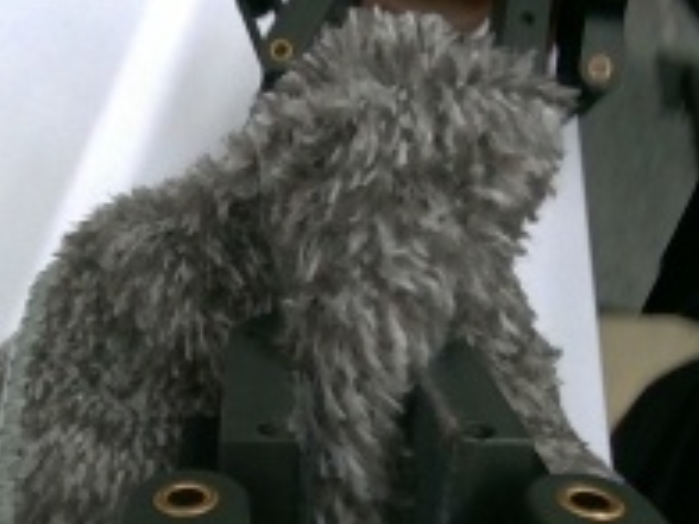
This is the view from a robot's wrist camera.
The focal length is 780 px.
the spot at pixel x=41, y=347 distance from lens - 106 mm
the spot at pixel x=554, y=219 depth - 323 mm
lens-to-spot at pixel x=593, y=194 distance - 1292 mm
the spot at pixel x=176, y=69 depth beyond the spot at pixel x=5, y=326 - 86 mm
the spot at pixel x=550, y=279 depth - 304 mm
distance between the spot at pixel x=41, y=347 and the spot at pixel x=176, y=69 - 250 mm
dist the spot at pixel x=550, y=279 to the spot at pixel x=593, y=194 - 1042 mm
